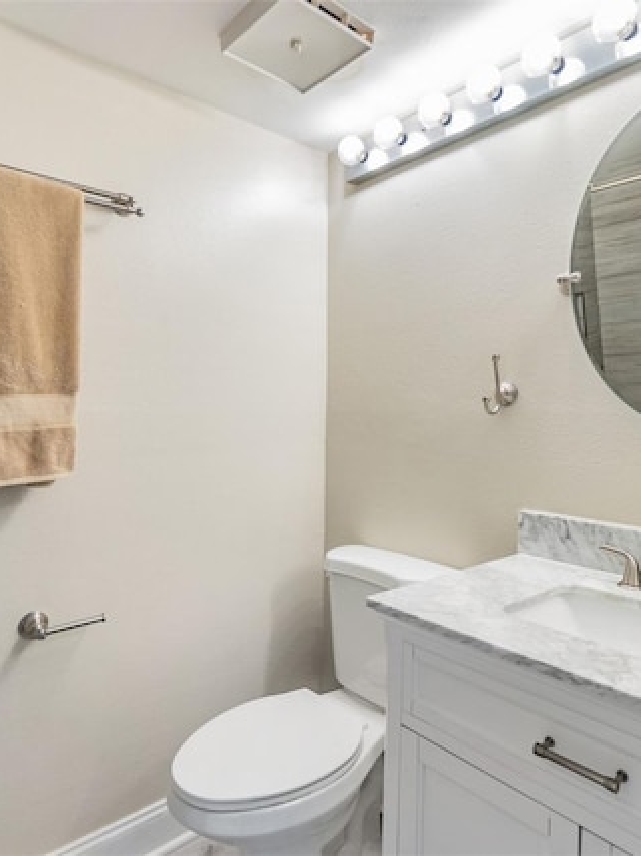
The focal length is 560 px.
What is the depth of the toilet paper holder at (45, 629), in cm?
134.2
